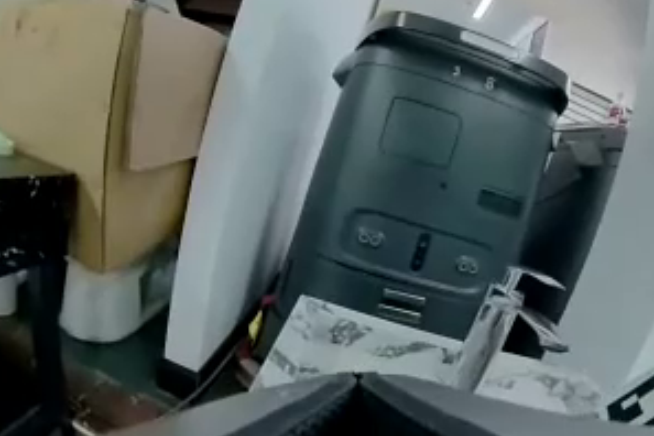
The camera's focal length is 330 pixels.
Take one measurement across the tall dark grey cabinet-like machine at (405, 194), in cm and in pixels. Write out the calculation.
Physical span ~ 50.1 cm
Edge pixels: (316, 171), (524, 226)
Span in pixels = sqrt((524 - 316)**2 + (226 - 171)**2) = 215 px
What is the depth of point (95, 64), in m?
0.405
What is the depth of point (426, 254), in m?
0.719
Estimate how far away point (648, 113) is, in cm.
52.8
